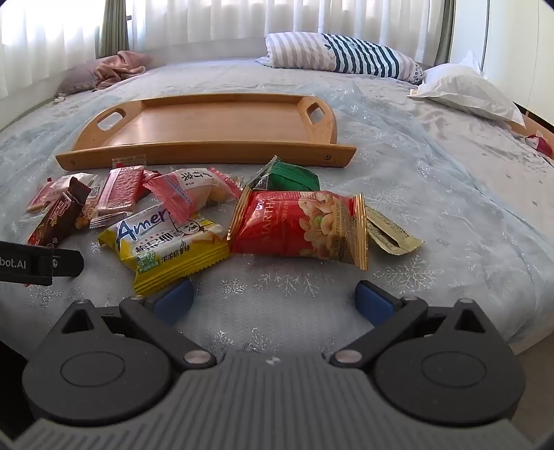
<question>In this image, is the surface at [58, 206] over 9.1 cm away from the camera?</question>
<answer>yes</answer>
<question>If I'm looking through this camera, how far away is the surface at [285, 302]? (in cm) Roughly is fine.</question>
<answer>14</answer>
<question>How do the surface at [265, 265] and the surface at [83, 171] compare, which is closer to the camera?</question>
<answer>surface at [265, 265]</answer>
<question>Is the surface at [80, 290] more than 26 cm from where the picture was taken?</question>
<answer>no</answer>
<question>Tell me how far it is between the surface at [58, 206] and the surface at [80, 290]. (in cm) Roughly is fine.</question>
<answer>8</answer>
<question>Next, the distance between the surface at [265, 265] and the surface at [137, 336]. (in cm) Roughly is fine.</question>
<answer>10</answer>
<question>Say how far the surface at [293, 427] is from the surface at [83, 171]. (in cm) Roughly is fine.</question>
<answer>34</answer>
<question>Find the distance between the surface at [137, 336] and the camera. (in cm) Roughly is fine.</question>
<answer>7</answer>
